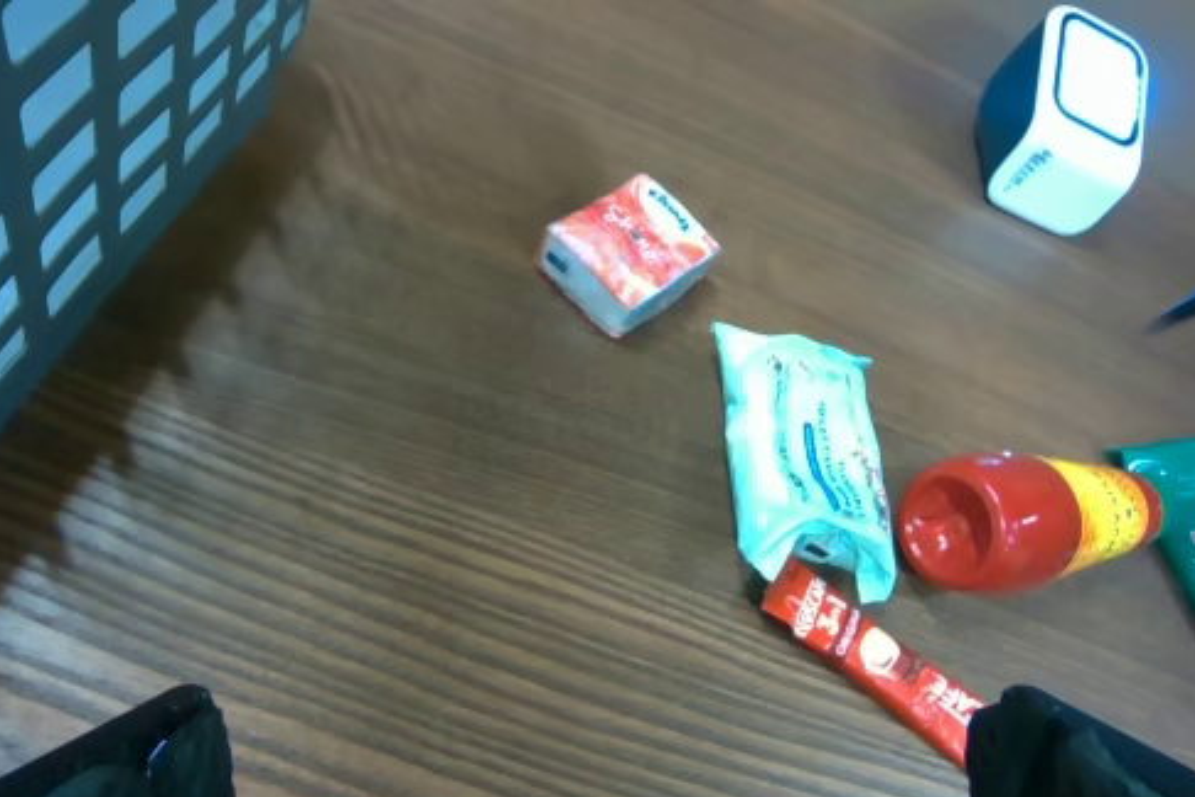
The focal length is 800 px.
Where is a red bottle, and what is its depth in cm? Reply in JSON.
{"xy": [1011, 517], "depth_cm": 31.9}
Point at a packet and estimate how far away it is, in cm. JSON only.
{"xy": [810, 493], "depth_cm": 31.2}
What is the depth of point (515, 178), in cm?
39.0
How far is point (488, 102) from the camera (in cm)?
41.0
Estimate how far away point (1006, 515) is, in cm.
31.9
